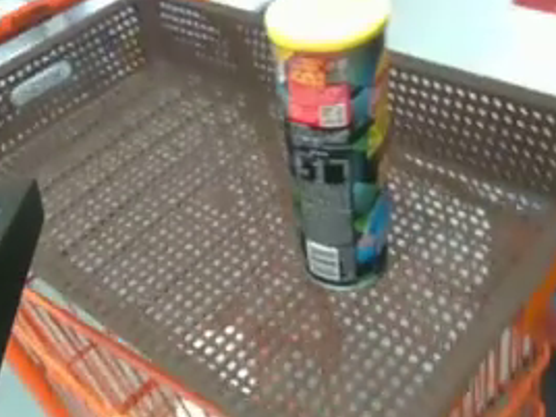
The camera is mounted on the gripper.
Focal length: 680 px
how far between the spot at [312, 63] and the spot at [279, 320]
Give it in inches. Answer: Around 8.0 in, point to point.
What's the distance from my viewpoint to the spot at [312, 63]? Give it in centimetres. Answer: I'd say 37.3 cm.
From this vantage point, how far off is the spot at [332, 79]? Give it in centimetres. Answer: Roughly 37.9 cm from the viewpoint.
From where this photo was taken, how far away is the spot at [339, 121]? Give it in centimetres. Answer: Approximately 40.0 cm.
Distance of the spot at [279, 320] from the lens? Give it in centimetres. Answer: Maybe 49.4 cm.
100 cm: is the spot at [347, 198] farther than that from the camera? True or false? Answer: false
